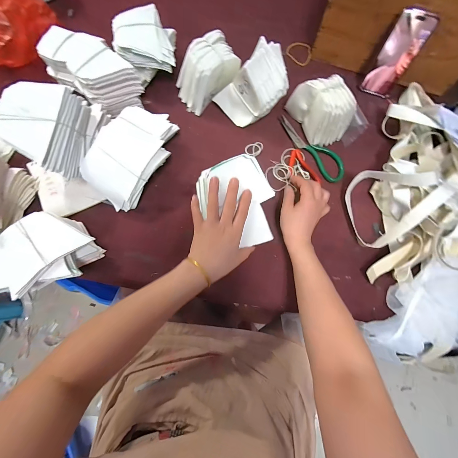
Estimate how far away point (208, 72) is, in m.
0.45
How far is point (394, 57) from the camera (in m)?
0.48
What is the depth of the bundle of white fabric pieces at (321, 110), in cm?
47.7
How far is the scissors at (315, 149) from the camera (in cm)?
49.2
